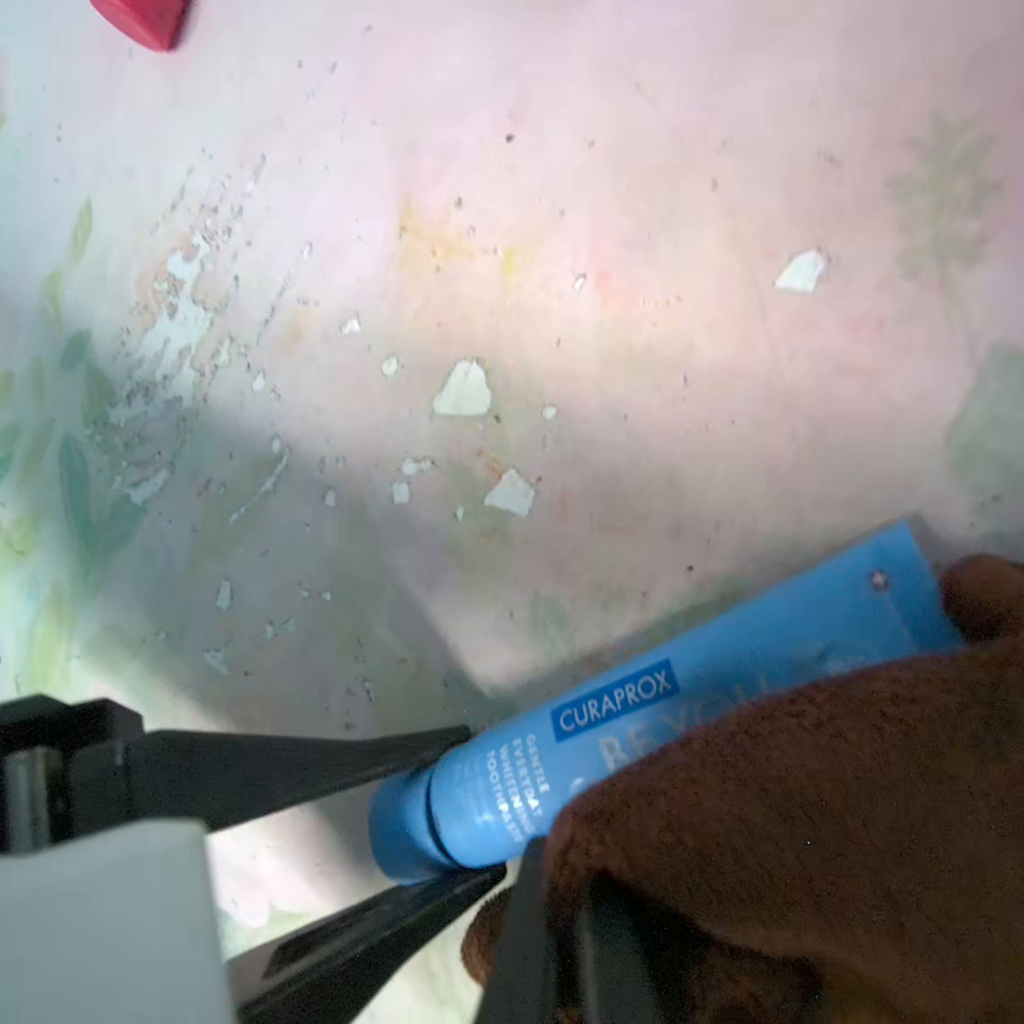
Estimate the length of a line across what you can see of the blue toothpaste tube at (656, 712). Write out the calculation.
Real size ≈ 14.8 cm
Opposite edges: (372, 848), (934, 581)
Size in the image = sqrt((934 - 372)^2 + (848 - 581)^2) = 622 px
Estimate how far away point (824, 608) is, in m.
0.125
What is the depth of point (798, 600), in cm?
12.8
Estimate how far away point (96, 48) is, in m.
0.283
